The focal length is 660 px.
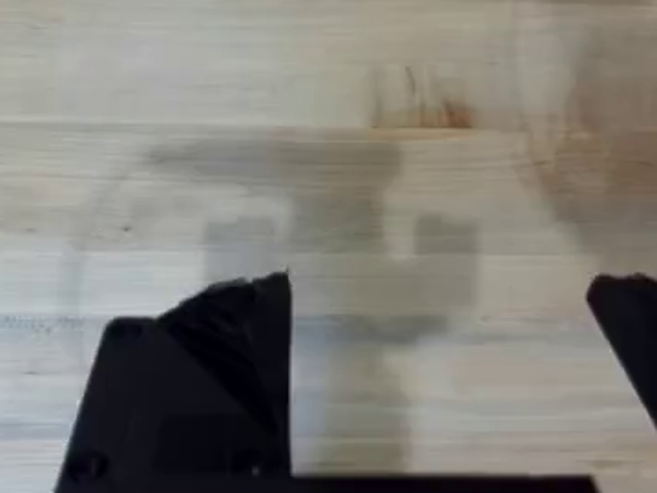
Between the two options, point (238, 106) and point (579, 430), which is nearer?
point (238, 106)

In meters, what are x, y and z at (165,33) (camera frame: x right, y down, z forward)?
(-0.117, -0.152, 0.467)

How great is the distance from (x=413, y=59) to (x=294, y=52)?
86 mm

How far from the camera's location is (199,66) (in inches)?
18.55

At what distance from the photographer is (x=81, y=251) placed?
1.551ft

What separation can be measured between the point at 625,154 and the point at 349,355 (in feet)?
0.83

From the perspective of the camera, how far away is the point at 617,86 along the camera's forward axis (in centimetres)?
50.0

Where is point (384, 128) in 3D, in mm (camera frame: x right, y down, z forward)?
(40, -86, 486)

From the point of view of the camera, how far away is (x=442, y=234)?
0.49 meters

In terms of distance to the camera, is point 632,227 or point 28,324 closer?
point 28,324

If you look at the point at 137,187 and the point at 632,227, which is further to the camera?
the point at 632,227

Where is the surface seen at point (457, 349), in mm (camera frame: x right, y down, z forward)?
(95, 77, 503)

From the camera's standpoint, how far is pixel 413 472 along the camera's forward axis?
508 millimetres

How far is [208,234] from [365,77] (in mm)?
161

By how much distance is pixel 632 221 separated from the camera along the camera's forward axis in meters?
0.51

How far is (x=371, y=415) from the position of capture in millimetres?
500

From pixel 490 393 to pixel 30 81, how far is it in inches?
15.99

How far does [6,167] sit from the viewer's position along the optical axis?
1.521 ft

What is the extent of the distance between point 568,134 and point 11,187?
0.41 m

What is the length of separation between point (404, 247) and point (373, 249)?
23 mm

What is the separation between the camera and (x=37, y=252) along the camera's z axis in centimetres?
47.0
